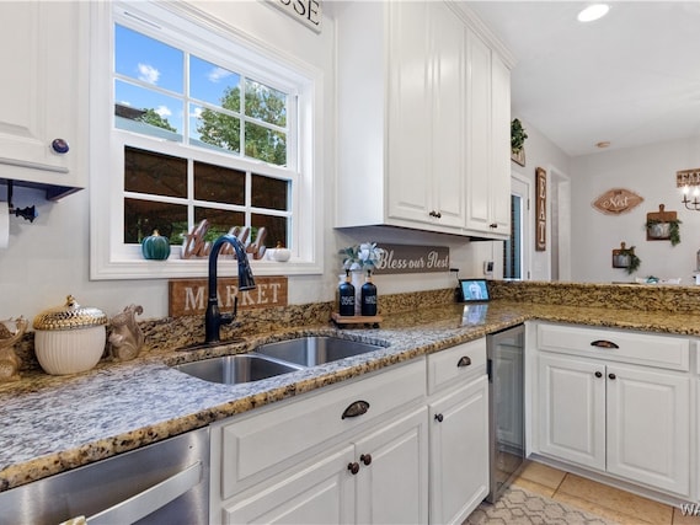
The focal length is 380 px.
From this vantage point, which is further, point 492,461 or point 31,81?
point 492,461

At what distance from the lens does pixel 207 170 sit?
1583 mm

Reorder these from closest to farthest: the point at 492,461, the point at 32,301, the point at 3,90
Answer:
the point at 3,90 < the point at 32,301 < the point at 492,461

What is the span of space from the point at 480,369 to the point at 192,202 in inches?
58.2

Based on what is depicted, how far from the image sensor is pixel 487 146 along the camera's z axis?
2553 mm

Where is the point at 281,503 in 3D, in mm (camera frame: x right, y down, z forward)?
(-170, 594, 932)

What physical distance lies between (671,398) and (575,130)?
11.5ft

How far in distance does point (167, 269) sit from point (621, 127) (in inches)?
197

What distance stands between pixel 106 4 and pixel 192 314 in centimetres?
106

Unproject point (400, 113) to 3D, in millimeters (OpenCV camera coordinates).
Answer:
(246, -731, 1865)

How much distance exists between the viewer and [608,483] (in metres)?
2.11

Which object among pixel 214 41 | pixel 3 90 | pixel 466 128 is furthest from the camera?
pixel 466 128

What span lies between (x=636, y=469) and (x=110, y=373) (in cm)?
244

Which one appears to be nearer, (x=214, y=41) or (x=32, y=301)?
(x=32, y=301)

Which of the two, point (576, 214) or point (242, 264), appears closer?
point (242, 264)

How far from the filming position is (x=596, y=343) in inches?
80.5

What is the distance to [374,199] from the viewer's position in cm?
180

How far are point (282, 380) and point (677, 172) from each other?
19.5ft

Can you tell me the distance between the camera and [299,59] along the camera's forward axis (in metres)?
1.80

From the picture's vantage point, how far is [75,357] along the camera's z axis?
1021 millimetres

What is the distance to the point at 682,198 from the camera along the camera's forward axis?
479cm

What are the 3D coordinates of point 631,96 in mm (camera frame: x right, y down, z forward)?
(2559, -1510, 3489)

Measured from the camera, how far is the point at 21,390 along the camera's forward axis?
2.93ft
